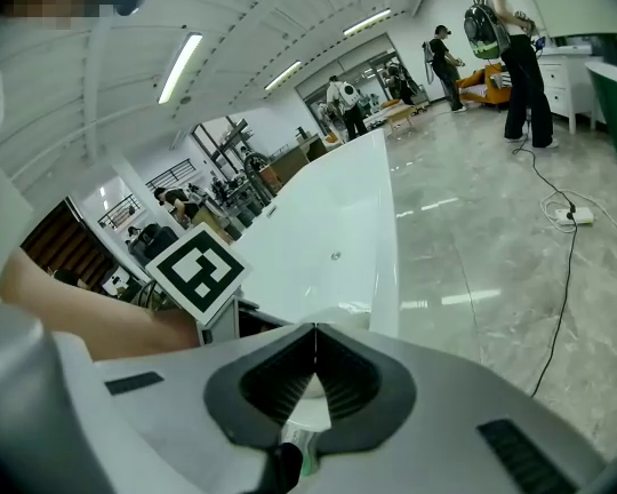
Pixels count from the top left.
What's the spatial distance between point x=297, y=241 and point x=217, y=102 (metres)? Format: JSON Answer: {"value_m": 4.21}
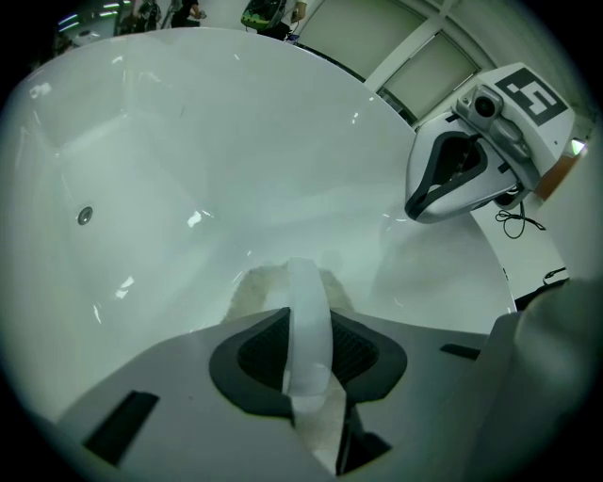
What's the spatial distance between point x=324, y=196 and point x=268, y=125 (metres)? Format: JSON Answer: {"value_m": 0.18}
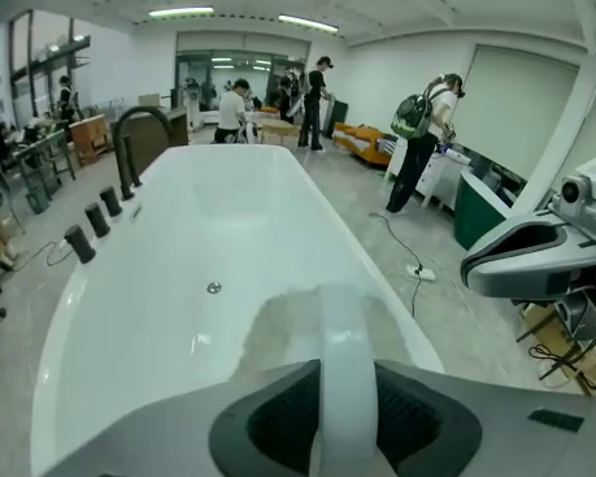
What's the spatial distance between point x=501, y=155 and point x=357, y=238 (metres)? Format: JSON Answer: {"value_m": 2.29}
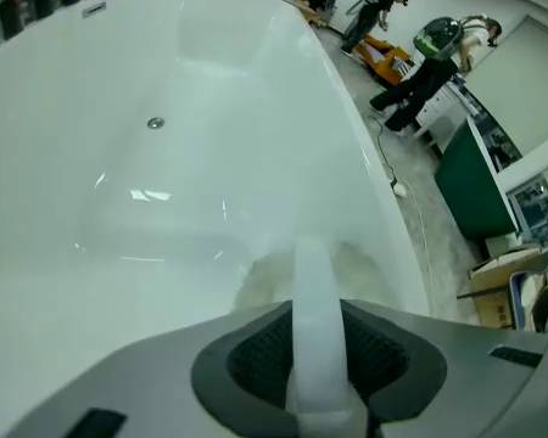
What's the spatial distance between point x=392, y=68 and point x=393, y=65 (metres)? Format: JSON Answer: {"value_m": 0.06}
